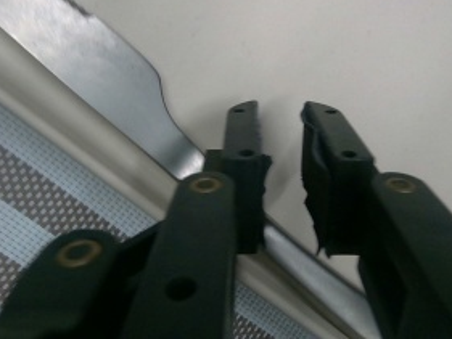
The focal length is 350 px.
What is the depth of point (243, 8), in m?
0.115
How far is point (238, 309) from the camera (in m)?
0.113
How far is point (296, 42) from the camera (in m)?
0.120
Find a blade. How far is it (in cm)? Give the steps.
Position in the image: (90, 58)
Edge pixels: (53, 72), (99, 20)
Apparent span = √((99 - 53)² + (72 - 20)²) = 69 px
Real span ≈ 2.0 cm
Depth = focal length × real span / apparent span = 350 × 2.0 / 69 = 10.1 cm
